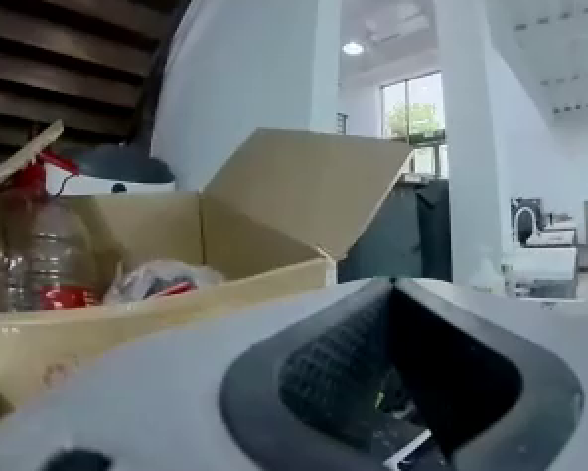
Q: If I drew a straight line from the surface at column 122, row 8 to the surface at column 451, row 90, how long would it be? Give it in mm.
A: About 1821 mm
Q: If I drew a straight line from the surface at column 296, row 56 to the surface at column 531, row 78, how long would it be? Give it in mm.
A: About 3881 mm
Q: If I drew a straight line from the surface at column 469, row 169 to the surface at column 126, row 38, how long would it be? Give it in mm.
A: About 2051 mm
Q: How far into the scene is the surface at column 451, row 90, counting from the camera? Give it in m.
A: About 1.179 m
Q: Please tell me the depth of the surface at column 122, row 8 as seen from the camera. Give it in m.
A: About 1.301 m
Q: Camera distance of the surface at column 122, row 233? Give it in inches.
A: About 31.0 in
